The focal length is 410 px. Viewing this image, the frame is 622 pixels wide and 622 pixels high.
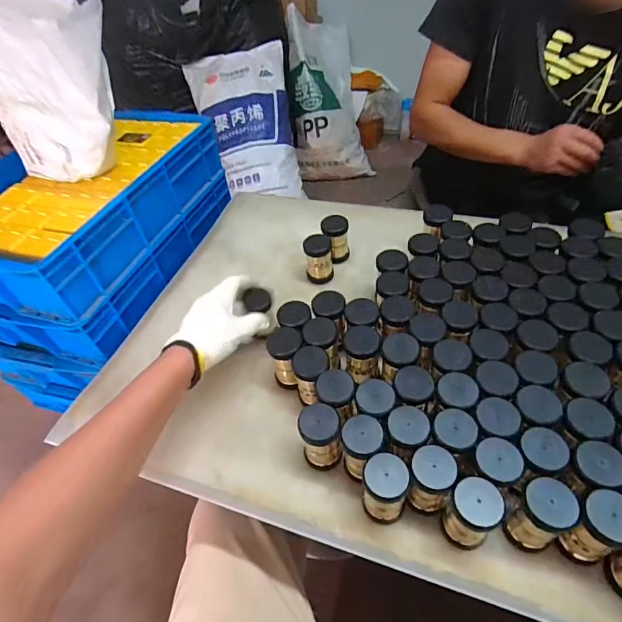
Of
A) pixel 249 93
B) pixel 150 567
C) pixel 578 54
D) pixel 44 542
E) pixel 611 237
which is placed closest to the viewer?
pixel 44 542

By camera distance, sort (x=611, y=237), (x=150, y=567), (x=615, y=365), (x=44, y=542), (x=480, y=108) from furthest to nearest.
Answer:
(x=150, y=567) → (x=480, y=108) → (x=611, y=237) → (x=615, y=365) → (x=44, y=542)

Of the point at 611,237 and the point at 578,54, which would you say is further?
the point at 578,54

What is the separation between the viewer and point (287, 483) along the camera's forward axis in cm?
48.4

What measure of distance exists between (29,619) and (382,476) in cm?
29.2

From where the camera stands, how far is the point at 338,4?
2126mm

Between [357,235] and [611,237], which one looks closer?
[611,237]

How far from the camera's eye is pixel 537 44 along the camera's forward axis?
73.4cm

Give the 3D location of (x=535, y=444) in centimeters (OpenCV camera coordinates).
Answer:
(22.0, 13.1, 39.8)

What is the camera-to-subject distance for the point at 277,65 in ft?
6.366

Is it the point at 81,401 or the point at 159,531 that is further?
the point at 159,531

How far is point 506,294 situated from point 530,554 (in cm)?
29.0

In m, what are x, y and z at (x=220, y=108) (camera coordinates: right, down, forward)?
(-0.425, -0.949, 1.906)

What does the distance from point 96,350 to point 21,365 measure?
0.253 meters

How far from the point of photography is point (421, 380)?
453 millimetres

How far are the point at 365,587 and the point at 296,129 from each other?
2005 millimetres

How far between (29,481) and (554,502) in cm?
44.0

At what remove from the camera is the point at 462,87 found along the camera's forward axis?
0.832m

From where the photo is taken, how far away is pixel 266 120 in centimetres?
188.0

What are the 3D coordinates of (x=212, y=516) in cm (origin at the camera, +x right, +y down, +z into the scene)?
(-14.3, 29.9, 59.3)

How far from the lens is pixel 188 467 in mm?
496

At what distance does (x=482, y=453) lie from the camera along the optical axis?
0.390m

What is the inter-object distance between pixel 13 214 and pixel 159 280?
9.44 inches
